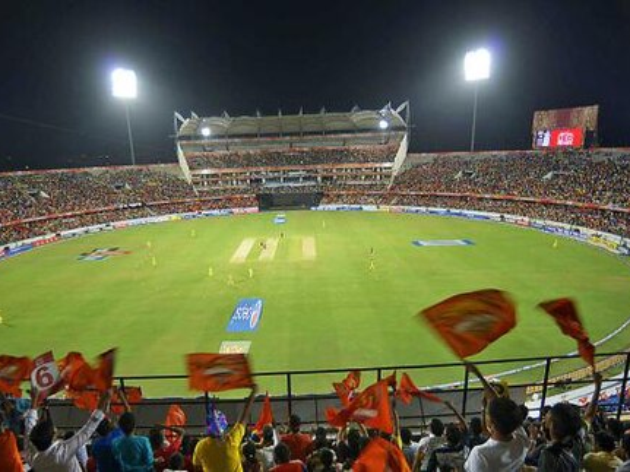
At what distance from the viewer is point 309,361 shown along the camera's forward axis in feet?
62.4

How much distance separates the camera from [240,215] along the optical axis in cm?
6594

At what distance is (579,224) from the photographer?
46972mm

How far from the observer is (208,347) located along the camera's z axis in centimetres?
2046

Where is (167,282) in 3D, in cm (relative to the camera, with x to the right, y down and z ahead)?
(-1094, 346, 3095)

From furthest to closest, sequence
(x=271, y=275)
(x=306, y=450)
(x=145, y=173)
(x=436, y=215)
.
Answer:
(x=145, y=173) → (x=436, y=215) → (x=271, y=275) → (x=306, y=450)

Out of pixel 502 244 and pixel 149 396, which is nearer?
pixel 149 396

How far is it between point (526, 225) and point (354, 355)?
38522 mm

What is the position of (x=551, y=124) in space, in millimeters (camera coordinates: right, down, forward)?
(33641, -15876, 63950)

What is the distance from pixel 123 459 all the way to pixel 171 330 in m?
18.9

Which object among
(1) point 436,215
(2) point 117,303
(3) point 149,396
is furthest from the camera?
(1) point 436,215

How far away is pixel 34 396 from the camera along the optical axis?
603 cm

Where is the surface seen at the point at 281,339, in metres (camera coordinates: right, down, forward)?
(-1.71, 5.16, 21.24)

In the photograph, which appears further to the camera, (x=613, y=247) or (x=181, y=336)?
(x=613, y=247)

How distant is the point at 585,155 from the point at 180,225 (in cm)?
5504

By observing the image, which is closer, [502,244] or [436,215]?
[502,244]

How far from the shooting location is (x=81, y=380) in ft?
22.7

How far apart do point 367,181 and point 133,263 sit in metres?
50.1

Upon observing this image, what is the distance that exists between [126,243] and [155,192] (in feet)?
85.0

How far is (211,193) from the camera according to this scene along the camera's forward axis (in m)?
75.3

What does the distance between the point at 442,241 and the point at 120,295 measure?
29.4 meters

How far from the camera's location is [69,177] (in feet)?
220

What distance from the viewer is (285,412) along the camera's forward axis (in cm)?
1101
